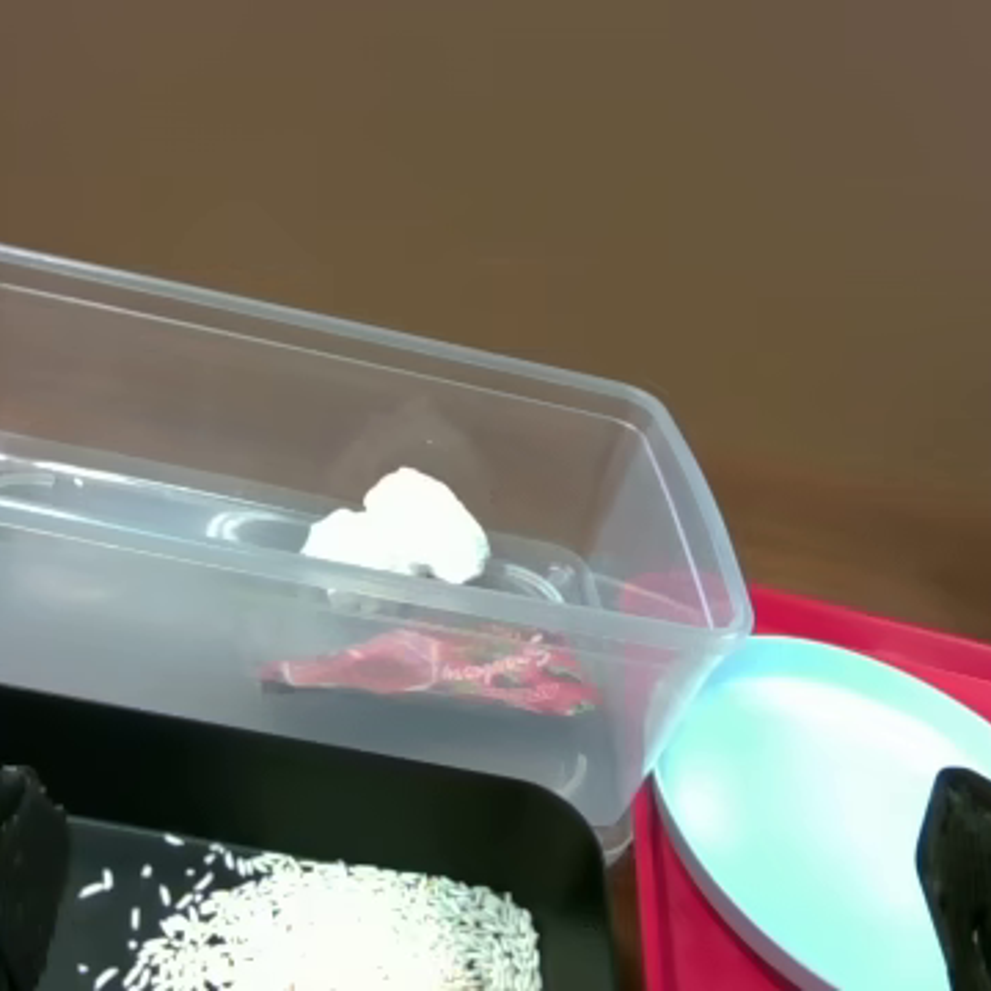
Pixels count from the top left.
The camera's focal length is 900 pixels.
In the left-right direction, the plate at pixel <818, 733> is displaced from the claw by 14.1 centimetres right.
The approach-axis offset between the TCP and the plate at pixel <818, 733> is 23.4 centimetres.
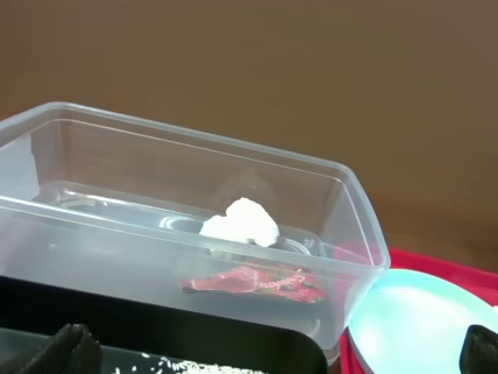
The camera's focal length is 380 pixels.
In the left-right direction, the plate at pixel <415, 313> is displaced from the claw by 13.6 centimetres right.
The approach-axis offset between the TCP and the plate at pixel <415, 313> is 22.7 centimetres.
